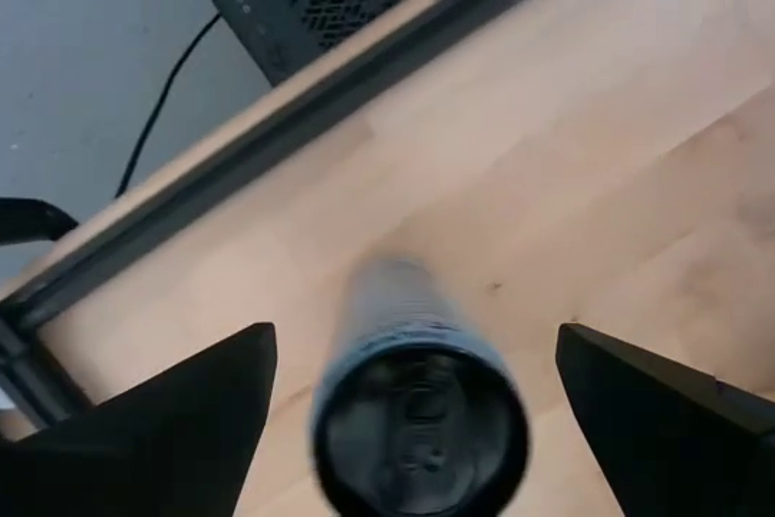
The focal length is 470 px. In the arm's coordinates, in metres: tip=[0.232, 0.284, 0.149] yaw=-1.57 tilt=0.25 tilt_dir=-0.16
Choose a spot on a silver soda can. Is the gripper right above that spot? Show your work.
Silver soda can: pixel (419, 443)
Spot straight below the gripper: (427, 344)
Offset right in the image ≈ -0.002 m
Offset up in the image ≈ -0.024 m
Image right, in the arm's axes = (cos(yaw), sin(yaw)) = (cos(-1.57), sin(-1.57)) = (0.001, -1.000)
Image up, in the arm's axes = (-sin(yaw), cos(yaw)) = (1.000, 0.001)
Move = offset right · image right + offset up · image up = -0.002 · (0.001, -1.000) + (-0.024) · (1.000, 0.001) = (-0.024, 0.002) m
Goal = tip + move = (0.232, 0.284) + (-0.024, 0.002) = (0.208, 0.286) m
Distance to move = √((-0.024)² + 0.002²) = 0.024 m
Lined up (within 0.02 m)? 0.024 ≥ 0.02, so no
